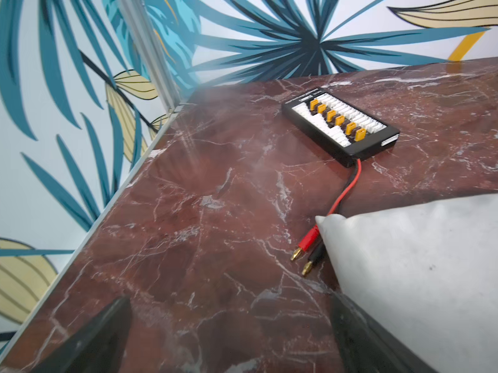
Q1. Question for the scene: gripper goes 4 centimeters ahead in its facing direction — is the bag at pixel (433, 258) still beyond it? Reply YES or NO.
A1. NO.

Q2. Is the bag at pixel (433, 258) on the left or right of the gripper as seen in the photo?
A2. Right.

